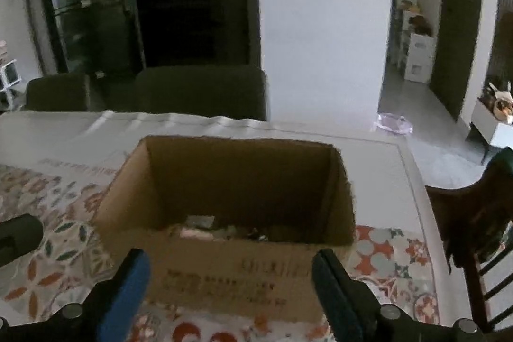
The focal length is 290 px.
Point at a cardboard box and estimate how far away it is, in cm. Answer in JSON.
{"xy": [288, 190], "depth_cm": 35.5}
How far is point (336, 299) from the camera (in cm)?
9.0
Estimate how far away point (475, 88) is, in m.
1.694
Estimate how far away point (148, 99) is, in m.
0.746
